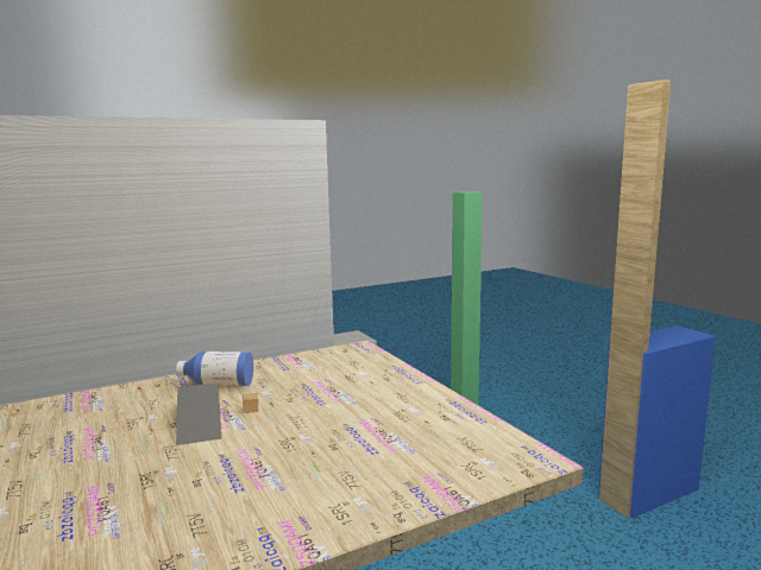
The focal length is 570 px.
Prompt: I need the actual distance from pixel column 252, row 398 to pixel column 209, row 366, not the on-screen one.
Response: 0.153 meters

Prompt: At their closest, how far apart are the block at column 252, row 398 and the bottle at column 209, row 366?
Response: 0.077 meters

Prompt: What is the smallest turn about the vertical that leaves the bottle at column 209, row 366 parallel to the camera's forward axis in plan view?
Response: 86°

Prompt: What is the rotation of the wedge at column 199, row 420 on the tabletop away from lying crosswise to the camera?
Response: 73°

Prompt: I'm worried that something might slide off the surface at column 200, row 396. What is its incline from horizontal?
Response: 17°

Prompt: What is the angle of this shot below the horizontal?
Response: 12°

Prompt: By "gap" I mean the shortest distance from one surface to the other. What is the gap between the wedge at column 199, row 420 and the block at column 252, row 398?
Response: 0.040 meters

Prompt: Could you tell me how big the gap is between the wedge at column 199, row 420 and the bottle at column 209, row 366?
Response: 0.061 meters

